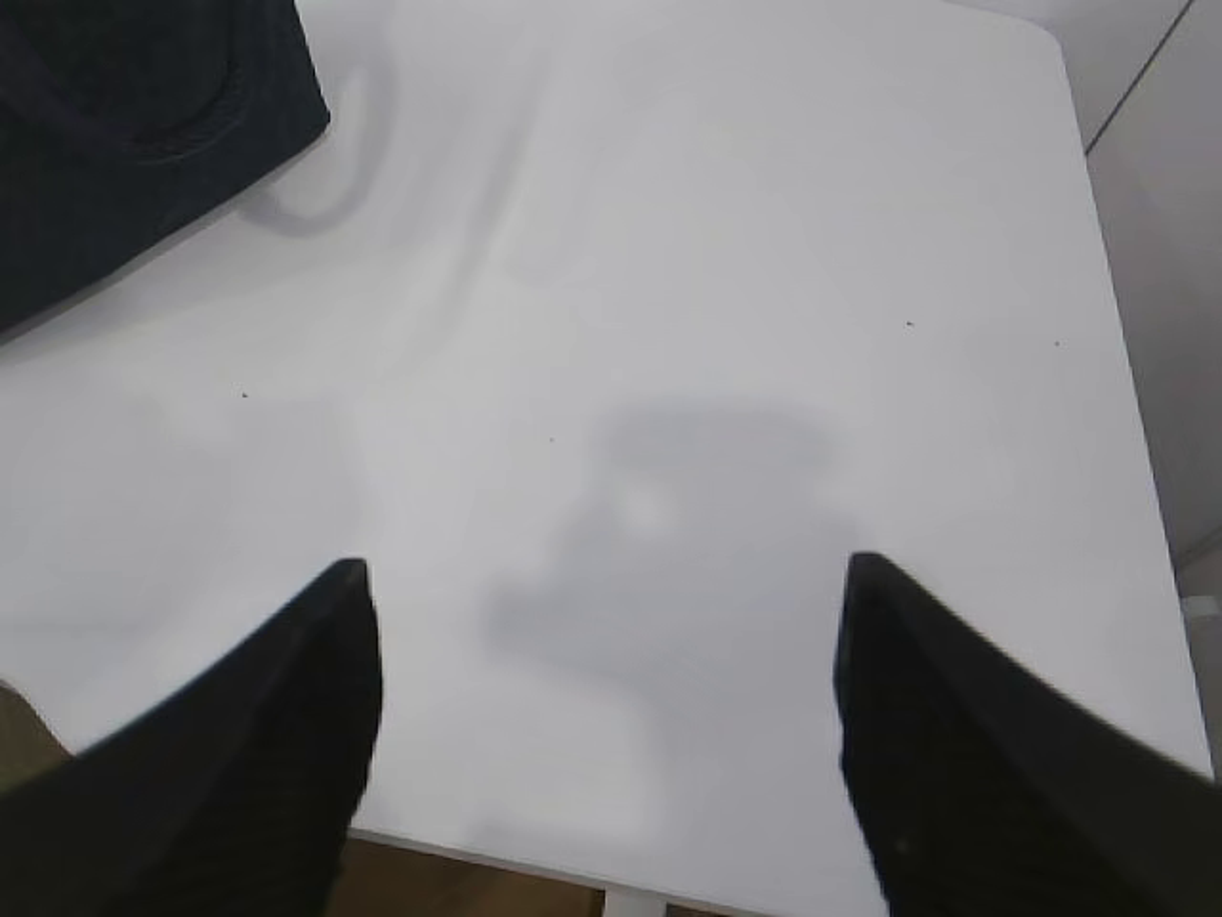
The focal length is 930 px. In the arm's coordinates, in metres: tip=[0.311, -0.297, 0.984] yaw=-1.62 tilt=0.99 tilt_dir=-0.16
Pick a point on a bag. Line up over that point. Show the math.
Bag: at (136, 113)
Going straight down, the gripper lands at: (487, 858)
Offset right in the picture ≈ -0.145 m
Offset up in the picture ≈ 0.240 m
Picture right, in the arm's axes = (cos(yaw), sin(yaw)) = (cos(-1.62), sin(-1.62)) = (-0.049, -0.999)
Picture up, in the arm's axes = (-sin(yaw), cos(yaw)) = (0.999, -0.049)
Move = offset right * picture right + offset up * picture up = -0.145 * (-0.049, -0.999) + 0.240 * (0.999, -0.049) = (0.247, 0.133) m
Target = tip + move = (0.311, -0.297) + (0.247, 0.133) = (0.558, -0.164) m
Length of the move = sqrt(0.247^2 + 0.133^2) = 0.281 m
Lined up before moving (within 0.02 m)? 0.281 >= 0.02, so no
